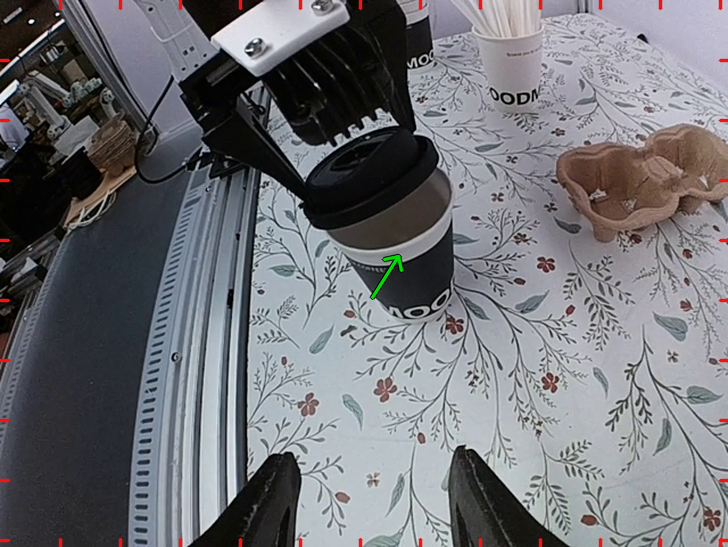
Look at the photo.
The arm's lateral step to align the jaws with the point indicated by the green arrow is 1.9 cm right.
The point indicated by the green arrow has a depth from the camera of 22.9 cm.
